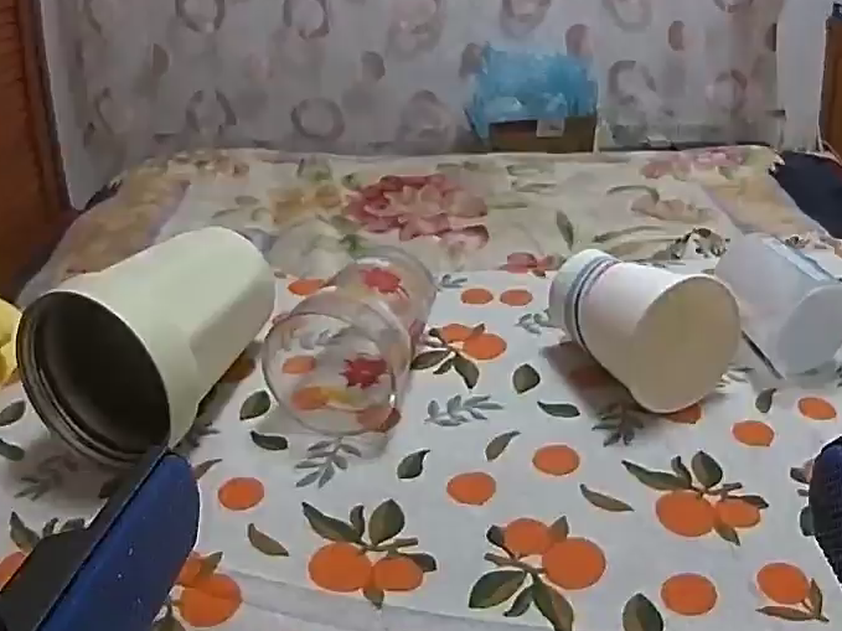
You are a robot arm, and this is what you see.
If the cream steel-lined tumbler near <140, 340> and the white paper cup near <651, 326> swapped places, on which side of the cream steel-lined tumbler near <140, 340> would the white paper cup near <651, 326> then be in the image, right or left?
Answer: left
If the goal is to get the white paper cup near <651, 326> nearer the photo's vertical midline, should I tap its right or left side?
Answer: right
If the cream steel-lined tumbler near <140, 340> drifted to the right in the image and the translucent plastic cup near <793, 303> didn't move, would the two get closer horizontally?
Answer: yes
